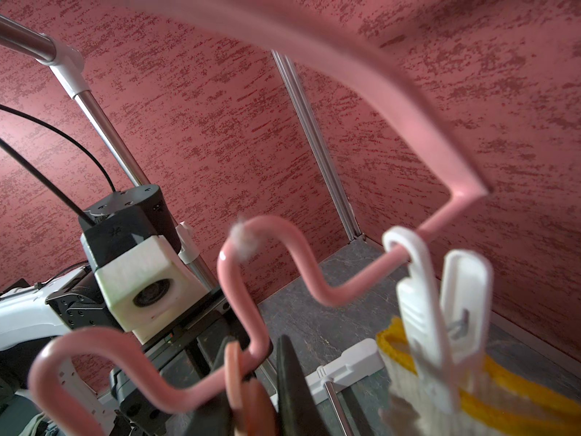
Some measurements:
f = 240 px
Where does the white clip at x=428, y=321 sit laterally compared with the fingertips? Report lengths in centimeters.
right: 5
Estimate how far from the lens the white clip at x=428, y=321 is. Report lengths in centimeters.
7
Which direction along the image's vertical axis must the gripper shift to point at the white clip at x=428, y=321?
up
